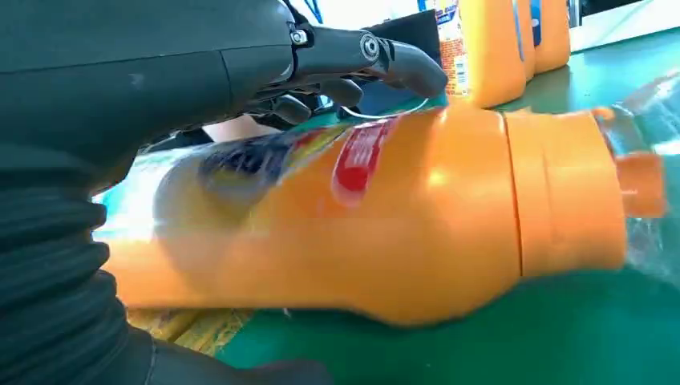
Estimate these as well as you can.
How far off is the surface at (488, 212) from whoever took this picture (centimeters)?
11.0
